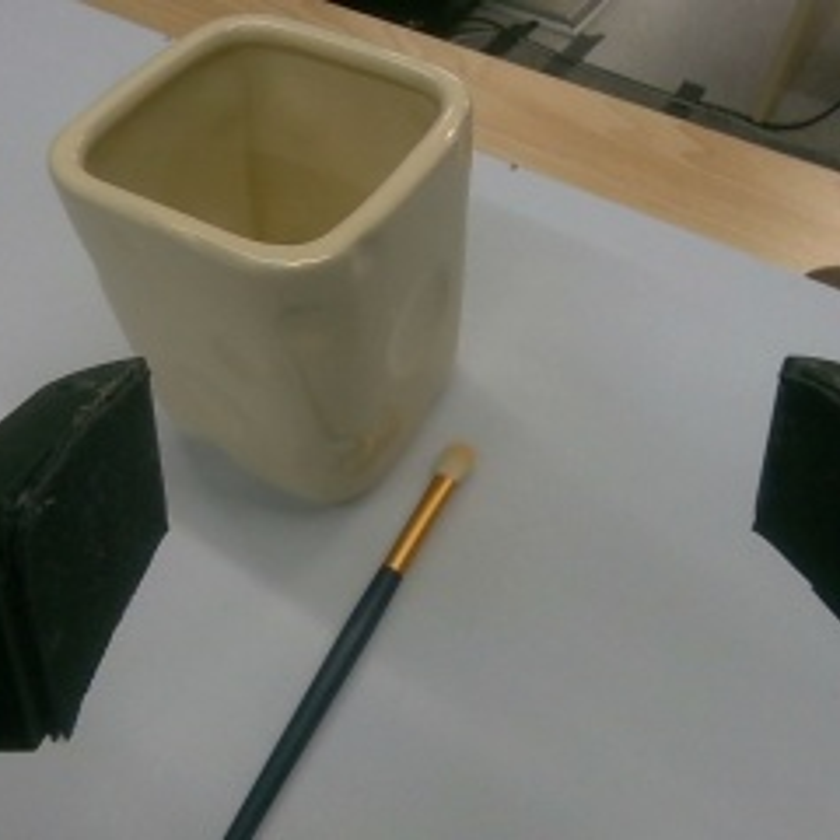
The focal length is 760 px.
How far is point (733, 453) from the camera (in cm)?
25.2
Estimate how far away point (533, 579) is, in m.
0.228
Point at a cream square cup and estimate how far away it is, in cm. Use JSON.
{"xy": [264, 169], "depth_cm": 23.6}
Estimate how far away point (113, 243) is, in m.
0.172
